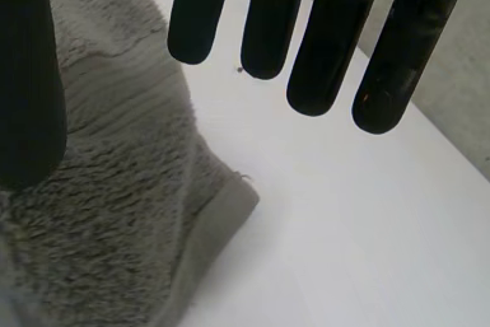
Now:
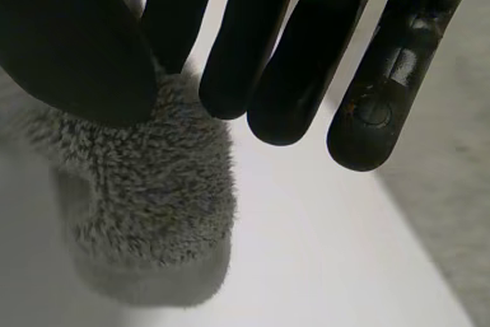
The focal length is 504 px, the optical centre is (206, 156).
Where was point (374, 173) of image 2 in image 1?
[468, 160]
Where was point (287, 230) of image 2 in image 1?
[421, 234]
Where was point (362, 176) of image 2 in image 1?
[459, 164]
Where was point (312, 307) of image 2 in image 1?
[470, 312]
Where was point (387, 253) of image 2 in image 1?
out of view
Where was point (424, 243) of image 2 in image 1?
out of view
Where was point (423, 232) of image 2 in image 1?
out of view
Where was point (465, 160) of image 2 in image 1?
out of view
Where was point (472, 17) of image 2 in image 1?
out of view
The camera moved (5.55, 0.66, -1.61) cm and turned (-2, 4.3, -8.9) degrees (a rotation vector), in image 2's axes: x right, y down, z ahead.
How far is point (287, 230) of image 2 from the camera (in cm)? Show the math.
In image 1: (421, 234)
Lens distortion: small
Without the rotation = (421, 234) rotated by (2, -4.3, 8.9) degrees = (364, 243)
Disparity in x = 364 − 287 = 77 px
Pixels from centre = 364 − 206 = 158 px
Depth = (focal length × move right − pixels from centre × move ahead) ÷ disparity = (504 × 5.55 − 158 × (-1.61)) ÷ 77 = (2797.2 − (-254.38)) ÷ 77 = 3051.58 ÷ 77 = 39.6 cm
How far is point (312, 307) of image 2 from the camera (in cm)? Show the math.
In image 1: (470, 312)
Lens distortion: small
Without the rotation = (470, 312) rotated by (2, -4.3, 8.9) degrees = (397, 322)
Disparity in x = 397 − 312 = 85 px
Pixels from centre = 397 − 206 = 191 px
Depth = (focal length × move right − pixels from centre × move ahead) ÷ disparity = (504 × 5.55 − 191 × (-1.61)) ÷ 85 = (2797.2 − (-307.51)) ÷ 85 = 3104.71 ÷ 85 = 36.5 cm
